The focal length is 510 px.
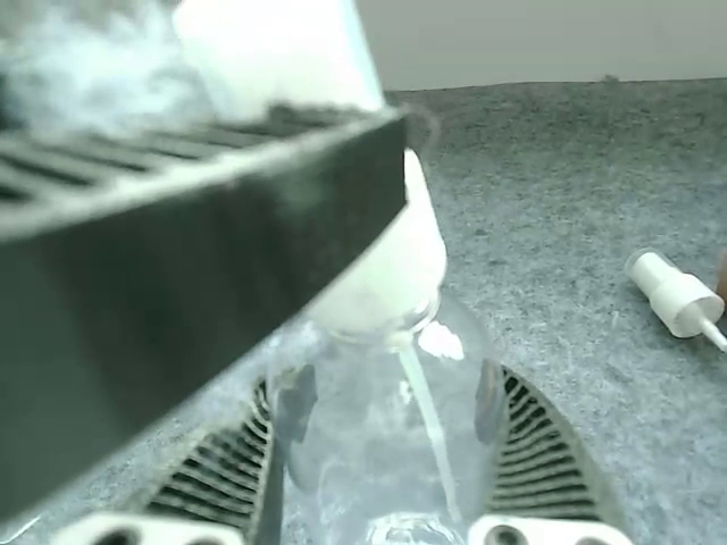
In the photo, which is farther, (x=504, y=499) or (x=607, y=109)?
(x=607, y=109)

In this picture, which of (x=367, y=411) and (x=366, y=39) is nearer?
(x=367, y=411)

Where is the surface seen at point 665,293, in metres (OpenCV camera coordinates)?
(0.122, 0.009, 0.217)

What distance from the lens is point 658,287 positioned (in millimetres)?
222

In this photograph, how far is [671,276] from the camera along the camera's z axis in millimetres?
221

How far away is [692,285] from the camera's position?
0.213 m

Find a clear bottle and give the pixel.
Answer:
[369, 454]

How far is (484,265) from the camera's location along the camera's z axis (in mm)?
277

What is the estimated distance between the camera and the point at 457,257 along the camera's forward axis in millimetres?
286

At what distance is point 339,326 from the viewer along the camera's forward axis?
0.088m

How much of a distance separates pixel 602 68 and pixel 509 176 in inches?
5.57

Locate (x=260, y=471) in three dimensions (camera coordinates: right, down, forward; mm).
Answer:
(-22, 37, 97)

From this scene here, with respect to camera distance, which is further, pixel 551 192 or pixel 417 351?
pixel 551 192

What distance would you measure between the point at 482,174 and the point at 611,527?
284 millimetres

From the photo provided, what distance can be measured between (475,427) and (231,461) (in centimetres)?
4.7

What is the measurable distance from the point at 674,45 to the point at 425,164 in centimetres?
19.9

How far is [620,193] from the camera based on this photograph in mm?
297

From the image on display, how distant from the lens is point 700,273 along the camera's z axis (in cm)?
24.4
